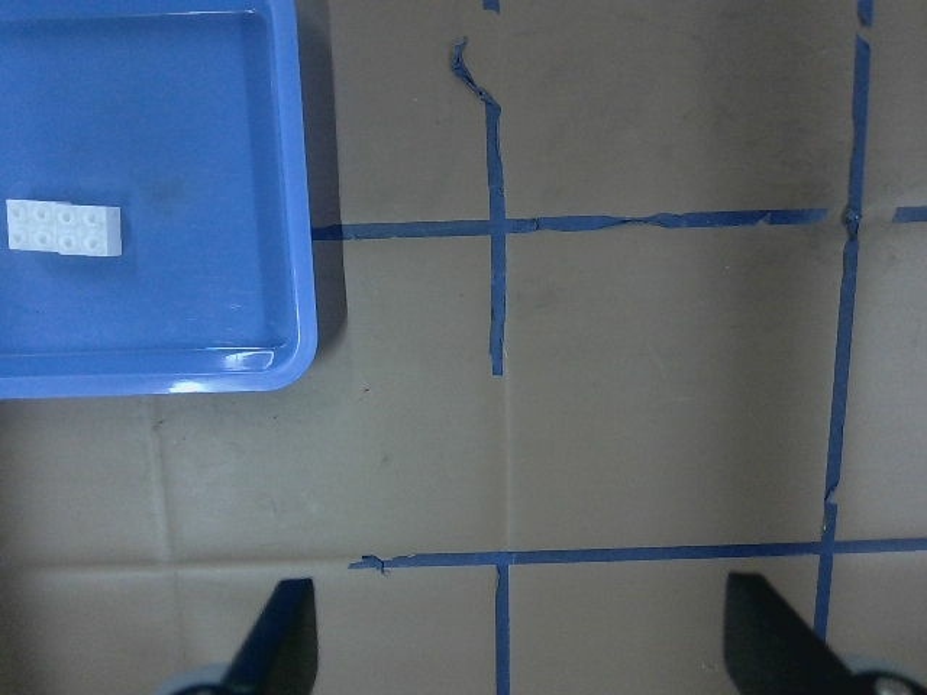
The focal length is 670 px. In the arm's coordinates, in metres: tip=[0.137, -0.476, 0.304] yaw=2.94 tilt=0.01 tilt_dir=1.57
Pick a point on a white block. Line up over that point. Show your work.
White block: at (55, 228)
Going straight down, the gripper lands at: (484, 376)
Offset right in the image ≈ -0.273 m
Offset up in the image ≈ 0.108 m
Image right, in the arm's axes = (cos(yaw), sin(yaw)) = (cos(2.94), sin(2.94)) = (-0.980, 0.200)
Image up, in the arm's axes = (-sin(yaw), cos(yaw)) = (-0.200, -0.980)
Move = offset right × image right + offset up × image up = -0.273 × (-0.980, 0.200) + 0.108 × (-0.200, -0.980) = (0.246, -0.160) m
Target = tip + move = (0.137, -0.476) + (0.246, -0.160) = (0.383, -0.636) m
Distance to move = √(0.246² + (-0.160)²) = 0.293 m
Lined up before the move (within 0.02 m)? 0.293 ≥ 0.02, so no
